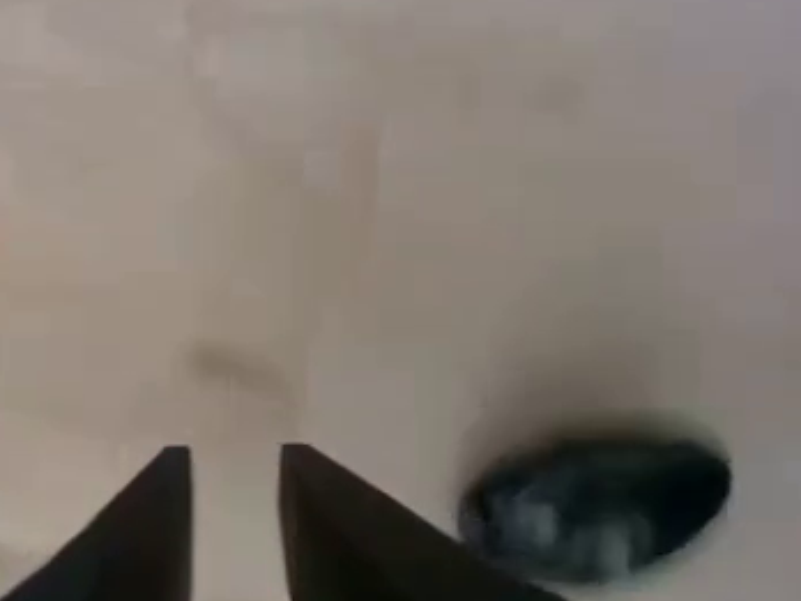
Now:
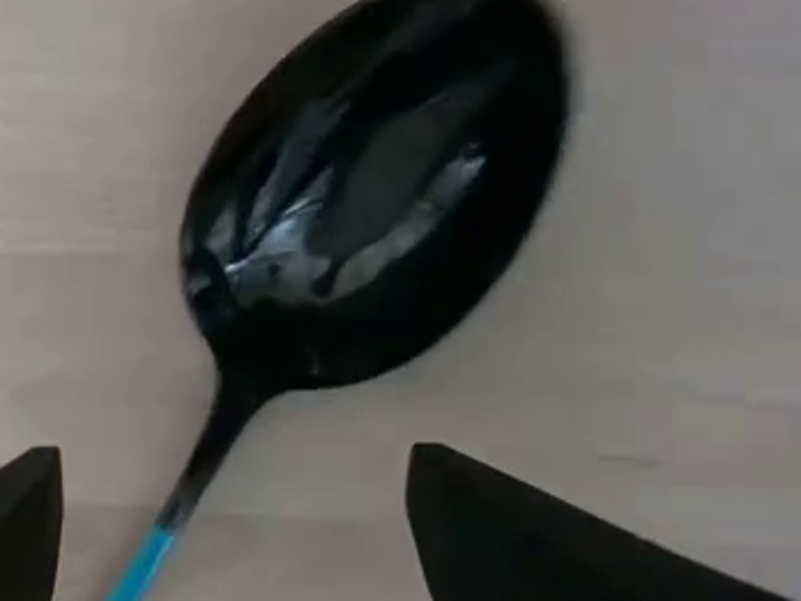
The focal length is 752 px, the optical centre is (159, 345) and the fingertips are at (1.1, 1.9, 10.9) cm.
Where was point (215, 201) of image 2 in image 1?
[490, 490]
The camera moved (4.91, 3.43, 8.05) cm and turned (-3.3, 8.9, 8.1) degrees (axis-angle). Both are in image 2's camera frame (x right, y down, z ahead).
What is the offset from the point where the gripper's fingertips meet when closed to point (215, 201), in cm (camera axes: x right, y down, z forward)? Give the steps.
Same point in image 1: (490, 490)
Lens distortion: small
With the camera's turn undone = (490, 490) rotated by (3.3, -8.9, -8.1) degrees = (370, 402)
Shift in y = 402 - 201 = 201 px
Pixels from centre = 402 - 345 = 57 px
Depth = (focal length × move down - pixels from centre × move ahead) / shift = (752 × 3.43 - 57 × 8.05) / 201 = (2579.36 - 458.85) / 201 = 2120.51 / 201 = 10.5 cm
Right of the camera = (x - centre x) × depth / focal length = (215 - 159) × 10.5 / 752 = 0.8 cm
Down from the camera = (y - centre y) × depth / focal length = (201 - 345) × 10.5 / 752 = -2.0 cm
Offset = (right, down, depth) - fingertips = (0.8, -2.0, 10.5) - (1.1, 1.9, 10.9) = (-0.3, -3.9, -0.4) cm
If I closed now, would that point be between the fingertips? no
